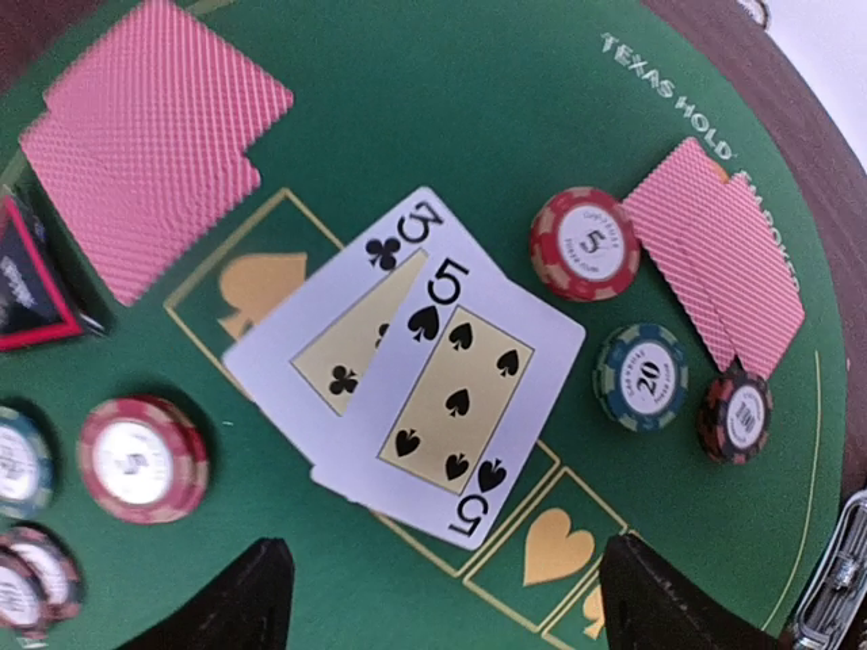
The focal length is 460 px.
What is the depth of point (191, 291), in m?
0.131
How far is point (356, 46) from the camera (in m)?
0.149
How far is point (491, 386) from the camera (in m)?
0.151
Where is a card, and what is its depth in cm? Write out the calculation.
Location: (447, 413)
Endpoints: (392, 517), (515, 285)
Apparent size = sqrt((515 - 392)^2 + (517 - 285)^2) = 263 px
Real size ≈ 8.8 cm
Depth = focal length * real size / apparent size = 460 * 8.8 / 263 = 15.4 cm
